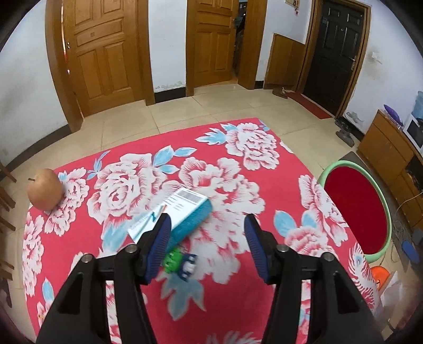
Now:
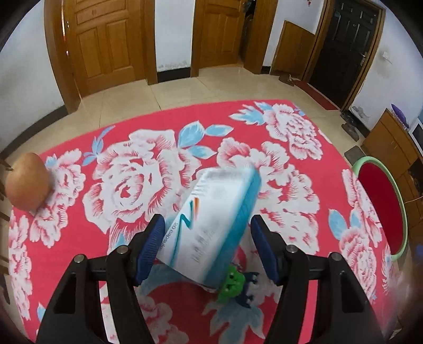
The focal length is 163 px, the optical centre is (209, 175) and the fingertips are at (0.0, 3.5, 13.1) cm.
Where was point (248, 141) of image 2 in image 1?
[206, 159]
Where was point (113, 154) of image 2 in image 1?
[108, 171]
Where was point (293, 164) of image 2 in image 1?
[242, 175]
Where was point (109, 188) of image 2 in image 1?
[105, 194]
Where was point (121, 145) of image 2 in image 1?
[114, 165]
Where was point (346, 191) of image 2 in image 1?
[300, 194]
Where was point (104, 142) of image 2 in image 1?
[102, 163]
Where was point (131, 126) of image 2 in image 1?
[121, 151]
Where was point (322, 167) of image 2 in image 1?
[275, 175]
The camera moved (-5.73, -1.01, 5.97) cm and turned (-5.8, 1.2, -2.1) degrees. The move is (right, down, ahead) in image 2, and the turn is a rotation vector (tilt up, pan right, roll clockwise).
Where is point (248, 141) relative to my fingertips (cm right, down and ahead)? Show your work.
Same point in image 1: (206, 159)
Lens distortion: small
With the camera's turn undone = (206, 159) rotated by (5.8, -1.2, 2.1) degrees = (203, 142)
Shift in x = 203 - 248 = -45 px
Pixels from centre = 203 - 209 = -6 px
Depth = (focal length * move right - pixels from centre * move ahead) / shift = (163 * (-5.73) - (-6) * 5.97) / (-45) = (-933.99 - (-35.82)) / (-45) = -898.17 / (-45) = 20.0 cm
Right of the camera = (x - centre x) * depth / focal length = (248 - 209) * 20.0 / 163 = 4.8 cm
Down from the camera = (y - centre y) * depth / focal length = (141 - 175) * 20.0 / 163 = -4.2 cm
From the fingertips = (right, down, depth) - fingertips = (4.8, -4.2, 20.0) - (0.0, 3.5, 13.1) = (4.8, -7.7, 6.9) cm
Would the fingertips close on that exact spot? no
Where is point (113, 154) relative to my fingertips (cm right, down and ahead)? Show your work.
Same point in image 1: (108, 171)
Lens distortion: too large to triangulate
Estimated depth: about 16.9 cm
Right of the camera: about -11.5 cm
Down from the camera: about -2.5 cm
From the fingertips = (right, down, depth) - fingertips = (-11.5, -2.5, 16.9) - (0.0, 3.5, 13.1) = (-11.5, -6.0, 3.8) cm
Would the fingertips close on that exact spot? no
